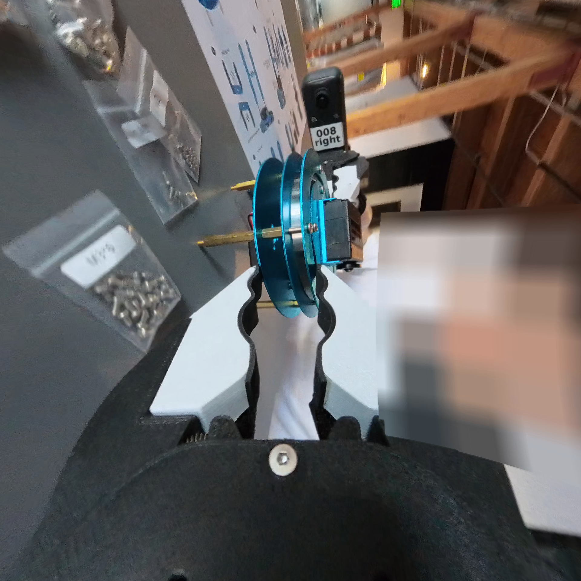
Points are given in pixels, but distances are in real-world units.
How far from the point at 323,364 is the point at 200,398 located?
3.6 centimetres

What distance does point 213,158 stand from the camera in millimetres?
189

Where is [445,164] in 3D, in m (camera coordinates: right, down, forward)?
(2.958, -2.405, 4.640)

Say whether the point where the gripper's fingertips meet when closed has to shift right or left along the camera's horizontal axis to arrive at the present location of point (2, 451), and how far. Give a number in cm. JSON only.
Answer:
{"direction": "left", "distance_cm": 8.2}

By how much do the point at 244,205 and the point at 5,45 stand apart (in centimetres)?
16.1

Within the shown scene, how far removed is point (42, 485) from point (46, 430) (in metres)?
0.017

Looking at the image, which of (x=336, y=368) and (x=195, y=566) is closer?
(x=195, y=566)

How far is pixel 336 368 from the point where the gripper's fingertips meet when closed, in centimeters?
8.9

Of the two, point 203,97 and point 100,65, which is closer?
point 100,65

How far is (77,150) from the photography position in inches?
3.77

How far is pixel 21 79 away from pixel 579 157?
360.5 cm

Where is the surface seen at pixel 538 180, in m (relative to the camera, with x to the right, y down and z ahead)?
(2.580, -1.141, 2.536)

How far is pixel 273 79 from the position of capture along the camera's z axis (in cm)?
29.7

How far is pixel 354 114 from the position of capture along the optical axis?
228.9 centimetres

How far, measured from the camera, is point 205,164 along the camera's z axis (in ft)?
0.581

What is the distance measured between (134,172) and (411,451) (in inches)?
6.04

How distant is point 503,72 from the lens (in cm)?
193.5

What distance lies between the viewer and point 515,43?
2.403 meters

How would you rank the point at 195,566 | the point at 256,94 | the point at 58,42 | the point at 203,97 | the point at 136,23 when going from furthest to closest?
the point at 256,94 > the point at 203,97 > the point at 136,23 > the point at 58,42 > the point at 195,566

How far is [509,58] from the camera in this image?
248.2 centimetres

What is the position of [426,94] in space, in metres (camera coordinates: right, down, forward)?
(1.168, -1.689, 2.098)

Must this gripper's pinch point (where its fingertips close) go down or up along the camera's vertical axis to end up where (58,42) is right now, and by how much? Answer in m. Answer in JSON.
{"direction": "up", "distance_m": 0.079}

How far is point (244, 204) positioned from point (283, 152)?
151 millimetres

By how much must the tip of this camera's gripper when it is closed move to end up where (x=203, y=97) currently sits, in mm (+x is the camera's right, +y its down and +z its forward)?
(-64, -129, 28)

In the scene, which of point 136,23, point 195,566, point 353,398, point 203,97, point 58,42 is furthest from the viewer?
point 203,97

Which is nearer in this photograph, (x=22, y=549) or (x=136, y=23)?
(x=22, y=549)

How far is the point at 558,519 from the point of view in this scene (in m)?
1.379
